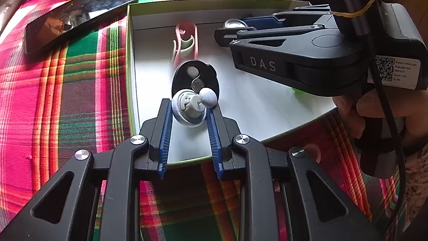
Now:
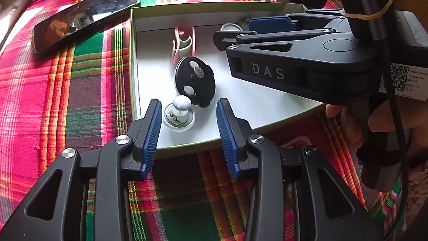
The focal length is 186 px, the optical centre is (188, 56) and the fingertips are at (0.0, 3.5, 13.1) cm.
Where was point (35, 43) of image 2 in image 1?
[26, 43]
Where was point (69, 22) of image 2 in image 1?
[64, 19]
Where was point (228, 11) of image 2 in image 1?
[230, 8]
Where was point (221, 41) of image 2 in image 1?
[222, 37]
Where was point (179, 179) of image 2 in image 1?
[182, 192]
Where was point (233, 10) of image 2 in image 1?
[235, 7]
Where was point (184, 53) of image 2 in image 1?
[186, 54]
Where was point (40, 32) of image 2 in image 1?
[33, 31]
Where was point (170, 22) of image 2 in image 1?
[169, 20]
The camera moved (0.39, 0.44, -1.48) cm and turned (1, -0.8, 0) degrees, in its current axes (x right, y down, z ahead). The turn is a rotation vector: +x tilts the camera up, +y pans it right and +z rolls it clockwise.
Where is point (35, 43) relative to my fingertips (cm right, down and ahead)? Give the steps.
Match in image 1: (26, 43)
Lens distortion: too large to triangulate
Depth ≈ 17.9 cm
Right of the camera ≈ -19.9 cm
Down from the camera ≈ -1.7 cm
From the fingertips = (right, down, depth) − fingertips = (-19.9, -1.7, 17.9) − (0.0, 3.5, 13.1) = (-19.9, -5.2, 4.8) cm
Between the fingers? no
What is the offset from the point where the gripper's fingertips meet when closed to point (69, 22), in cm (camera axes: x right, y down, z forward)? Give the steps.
Match in image 1: (64, 19)
Lens distortion: too large to triangulate
Depth ≈ 20.8 cm
Right of the camera ≈ -15.8 cm
Down from the camera ≈ -4.6 cm
From the fingertips = (right, down, depth) − fingertips = (-15.8, -4.6, 20.8) − (0.0, 3.5, 13.1) = (-15.8, -8.1, 7.7) cm
Between the fingers? no
